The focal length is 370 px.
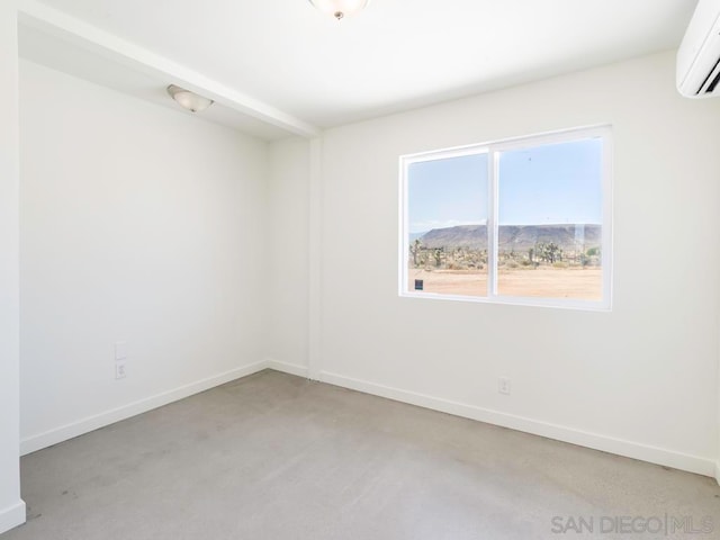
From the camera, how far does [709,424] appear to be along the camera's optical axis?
215 centimetres

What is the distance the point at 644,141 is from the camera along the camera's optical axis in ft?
7.50

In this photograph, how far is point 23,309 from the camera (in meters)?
2.39

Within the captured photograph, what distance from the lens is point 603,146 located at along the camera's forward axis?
8.18 ft

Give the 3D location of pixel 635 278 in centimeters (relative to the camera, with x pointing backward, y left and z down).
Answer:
(-233, -173, 5)

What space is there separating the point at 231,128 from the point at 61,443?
2965 mm

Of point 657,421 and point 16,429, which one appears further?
point 657,421

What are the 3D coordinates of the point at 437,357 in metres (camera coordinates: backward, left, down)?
(-3.11, -0.65, 0.73)

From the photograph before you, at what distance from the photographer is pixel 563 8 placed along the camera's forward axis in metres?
1.85

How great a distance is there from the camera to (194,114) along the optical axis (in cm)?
334

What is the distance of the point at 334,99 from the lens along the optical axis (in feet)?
9.78

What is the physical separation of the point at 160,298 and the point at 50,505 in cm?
161

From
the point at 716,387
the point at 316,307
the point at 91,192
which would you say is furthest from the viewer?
the point at 316,307

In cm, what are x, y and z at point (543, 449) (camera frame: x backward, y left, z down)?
(-246, -122, 119)

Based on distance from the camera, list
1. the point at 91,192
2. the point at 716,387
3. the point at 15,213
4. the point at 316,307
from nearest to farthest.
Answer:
the point at 15,213 < the point at 716,387 < the point at 91,192 < the point at 316,307

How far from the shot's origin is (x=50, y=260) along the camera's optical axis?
8.25ft

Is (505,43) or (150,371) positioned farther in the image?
(150,371)

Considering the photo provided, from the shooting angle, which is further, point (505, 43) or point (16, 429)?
point (505, 43)

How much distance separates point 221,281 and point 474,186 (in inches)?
101

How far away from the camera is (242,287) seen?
3.94 m

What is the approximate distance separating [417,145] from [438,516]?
2.65 meters

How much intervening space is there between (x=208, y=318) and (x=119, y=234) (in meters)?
1.11

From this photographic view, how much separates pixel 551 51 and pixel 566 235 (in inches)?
47.2
